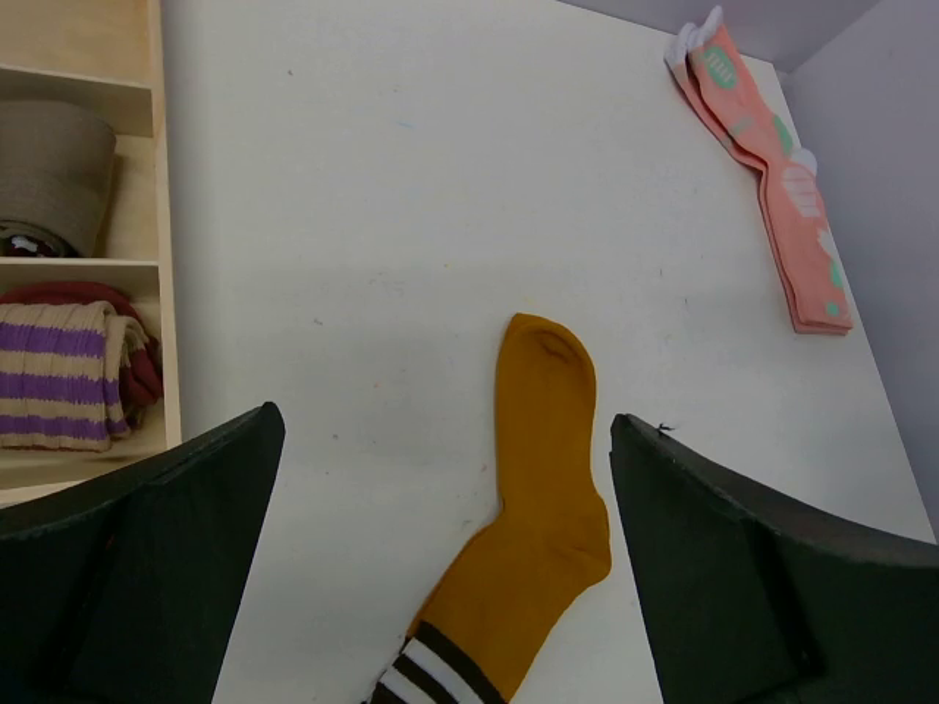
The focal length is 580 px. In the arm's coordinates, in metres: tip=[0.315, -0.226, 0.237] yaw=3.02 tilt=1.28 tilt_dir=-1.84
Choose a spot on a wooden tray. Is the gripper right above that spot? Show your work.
Wooden tray: at (90, 55)
Going straight down, the gripper lands at: (291, 506)
Offset right in the image: about -0.159 m
Offset up in the image: about 0.267 m
Image right, in the arm's axes = (cos(yaw), sin(yaw)) = (cos(3.02), sin(3.02)) = (-0.993, 0.121)
Image up, in the arm's axes = (-sin(yaw), cos(yaw)) = (-0.121, -0.993)
Move = offset right * image right + offset up * image up = -0.159 * (-0.993, 0.121) + 0.267 * (-0.121, -0.993) = (0.126, -0.284) m
Target = tip + move = (0.315, -0.226) + (0.126, -0.284) = (0.441, -0.510) m
Distance to move = sqrt(0.126^2 + (-0.284)^2) = 0.311 m
Lined up (within 0.02 m)? 0.311 >= 0.02, so no
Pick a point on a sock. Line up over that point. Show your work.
Sock: at (480, 629)
Going straight down, the gripper lands at: (291, 506)
Offset right in the image: about 0.123 m
Offset up in the image: about -0.069 m
Image right, in the arm's axes = (cos(yaw), sin(yaw)) = (cos(3.02), sin(3.02)) = (-0.993, 0.121)
Image up, in the arm's axes = (-sin(yaw), cos(yaw)) = (-0.121, -0.993)
Move = offset right * image right + offset up * image up = 0.123 * (-0.993, 0.121) + (-0.069) * (-0.121, -0.993) = (-0.114, 0.083) m
Target = tip + move = (0.315, -0.226) + (-0.114, 0.083) = (0.201, -0.143) m
Distance to move = sqrt((-0.114)^2 + 0.083^2) = 0.141 m
Lined up before the move (within 0.02 m)? 0.141 >= 0.02, so no
